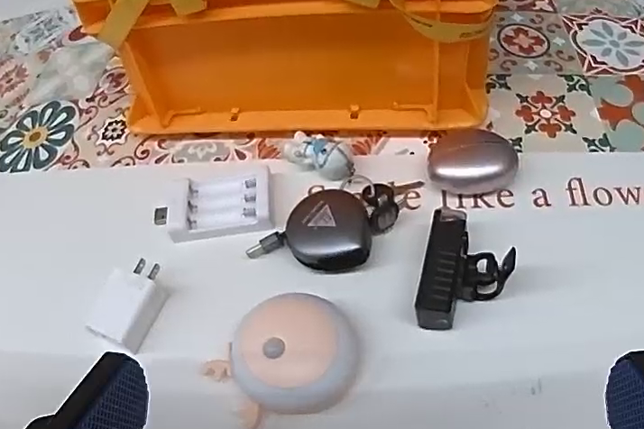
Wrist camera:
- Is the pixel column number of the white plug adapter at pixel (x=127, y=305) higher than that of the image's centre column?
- no
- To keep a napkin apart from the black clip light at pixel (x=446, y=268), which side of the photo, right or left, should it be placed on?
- left
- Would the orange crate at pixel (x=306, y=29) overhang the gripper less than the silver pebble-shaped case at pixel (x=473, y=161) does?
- no
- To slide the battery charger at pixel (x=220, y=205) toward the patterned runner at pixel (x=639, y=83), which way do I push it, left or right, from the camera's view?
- right
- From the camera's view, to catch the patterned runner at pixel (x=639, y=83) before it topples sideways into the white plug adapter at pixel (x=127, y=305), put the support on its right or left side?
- left
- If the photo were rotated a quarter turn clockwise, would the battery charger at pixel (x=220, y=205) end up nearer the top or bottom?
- top
